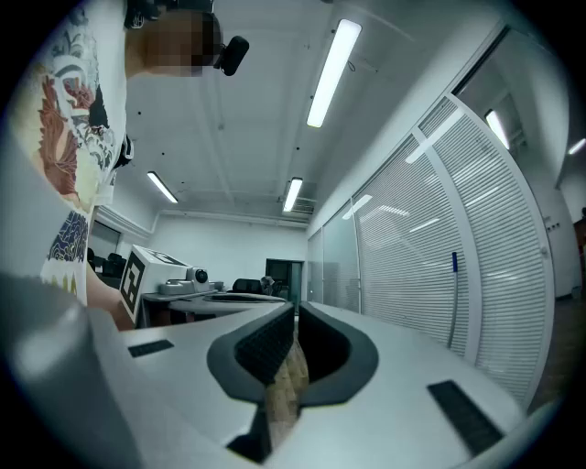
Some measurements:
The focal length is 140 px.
Estimate how far from the lens the spot at (x=236, y=234) is. Round it.
Close to 4.0 m.
In this photo, does the spot at (x=182, y=208) lie less than 2 m from the point the shot was taken from? Reply YES or NO.
NO
How far away from the viewer does the spot at (x=309, y=194) sit? Round it.
Approximately 4.1 m.
Can you tell how far the spot at (x=327, y=208) is from the camera? Round it.
2.9 m or so.
